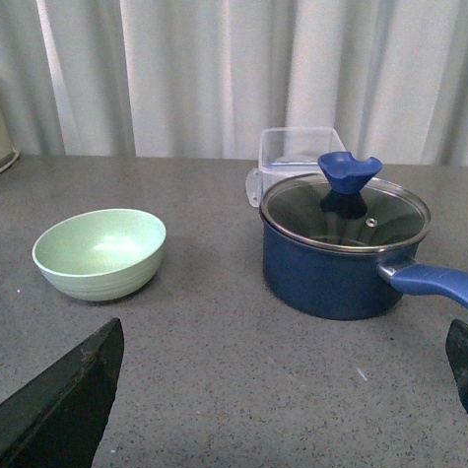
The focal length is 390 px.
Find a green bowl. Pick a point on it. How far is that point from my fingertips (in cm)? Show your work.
Where the fingertips would meet: at (276, 329), depth ≈ 10.0 cm
Green bowl: at (100, 255), depth ≈ 45.9 cm
Ahead = object depth - fingertip depth = 45.9 - 10.0 = 35.9 cm
Right of the fingertips ≈ -17.9 cm
Down from the fingertips ≈ -0.5 cm
Distance = sqrt(ahead^2 + right^2 + down^2) = sqrt(35.9^2 + (-17.9)^2 + (-0.5)^2) = 40.1 cm
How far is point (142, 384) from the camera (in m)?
0.32
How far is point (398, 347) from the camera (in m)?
0.35
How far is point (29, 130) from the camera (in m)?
0.77
